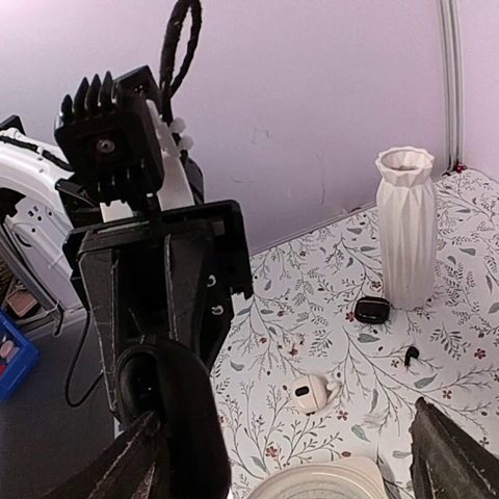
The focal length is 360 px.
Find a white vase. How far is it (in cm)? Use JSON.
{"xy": [405, 192], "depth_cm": 39.3}
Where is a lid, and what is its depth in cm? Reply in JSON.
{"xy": [346, 478], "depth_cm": 34.5}
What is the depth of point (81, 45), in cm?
44.9
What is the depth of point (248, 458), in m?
0.403
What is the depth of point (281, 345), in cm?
53.2
